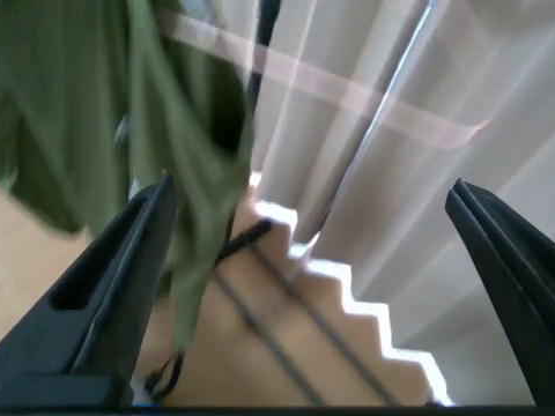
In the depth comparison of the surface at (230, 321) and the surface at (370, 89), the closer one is the surface at (370, 89).
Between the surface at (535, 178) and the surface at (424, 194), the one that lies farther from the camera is the surface at (424, 194).
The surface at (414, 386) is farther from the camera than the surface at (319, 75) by 10.2 inches.
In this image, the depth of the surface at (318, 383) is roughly 38.4 inches.
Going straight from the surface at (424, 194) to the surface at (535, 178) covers 8.4 inches.
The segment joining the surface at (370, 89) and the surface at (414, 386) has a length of 31.1 inches.
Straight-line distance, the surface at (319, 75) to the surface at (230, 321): 26.6 inches.
